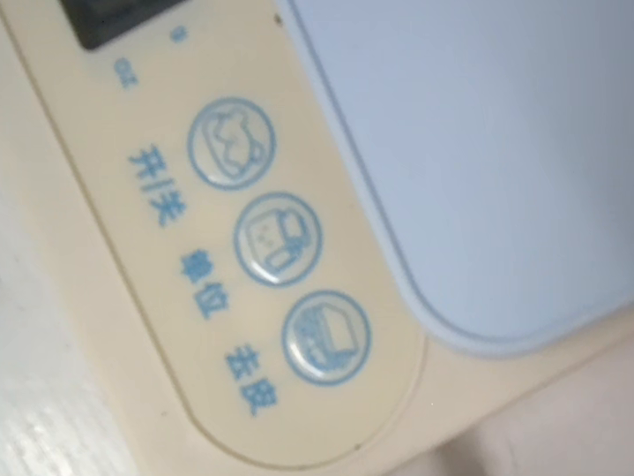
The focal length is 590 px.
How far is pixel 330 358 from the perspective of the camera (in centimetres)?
8.5

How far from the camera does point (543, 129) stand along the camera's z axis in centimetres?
7.4

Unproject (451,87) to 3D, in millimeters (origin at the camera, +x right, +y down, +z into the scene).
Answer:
(18, -17, 78)

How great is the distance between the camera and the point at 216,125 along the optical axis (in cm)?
9.6

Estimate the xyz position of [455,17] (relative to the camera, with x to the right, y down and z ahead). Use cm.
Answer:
(1.8, -2.6, 7.9)

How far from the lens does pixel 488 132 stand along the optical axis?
7.6 cm

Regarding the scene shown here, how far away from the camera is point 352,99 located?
7.9cm

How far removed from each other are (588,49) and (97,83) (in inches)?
2.79

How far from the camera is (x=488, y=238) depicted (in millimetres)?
73

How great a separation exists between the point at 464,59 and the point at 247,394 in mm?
52

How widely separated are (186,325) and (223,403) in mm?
12

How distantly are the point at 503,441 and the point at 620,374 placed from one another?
0.022 metres

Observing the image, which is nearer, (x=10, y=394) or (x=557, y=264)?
(x=557, y=264)

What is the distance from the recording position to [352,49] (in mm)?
81

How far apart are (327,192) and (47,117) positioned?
0.045 m

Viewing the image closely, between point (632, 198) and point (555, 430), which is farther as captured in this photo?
point (555, 430)

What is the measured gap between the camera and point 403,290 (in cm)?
7.3

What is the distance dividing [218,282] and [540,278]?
4.7 cm

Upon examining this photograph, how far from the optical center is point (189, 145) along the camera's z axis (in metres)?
0.096

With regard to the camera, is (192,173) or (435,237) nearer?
(435,237)

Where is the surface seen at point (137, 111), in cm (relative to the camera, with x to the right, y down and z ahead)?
(-2.6, -1.7, 9.8)
